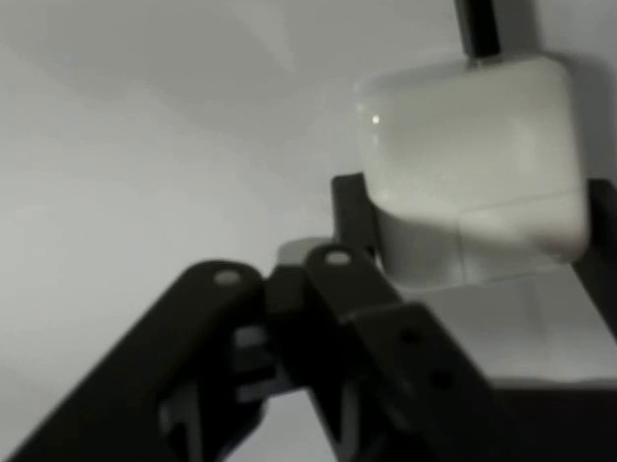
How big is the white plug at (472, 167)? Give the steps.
True span ≈ 4.6 cm
Edges: (457, 65), (490, 280)
Span in the image = √((490 − 457)² + (280 − 65)²) = 218 px
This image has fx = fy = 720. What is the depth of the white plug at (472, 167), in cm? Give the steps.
Distance = focal length × true span / span in the image = 720 × 4.6 / 218 = 15.2 cm
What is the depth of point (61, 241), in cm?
18.1
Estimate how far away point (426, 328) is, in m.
0.098
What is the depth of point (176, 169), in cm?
17.5
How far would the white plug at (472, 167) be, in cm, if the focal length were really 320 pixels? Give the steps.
Distance = focal length × true span / span in the image = 320 × 4.6 / 218 = 6.8 cm
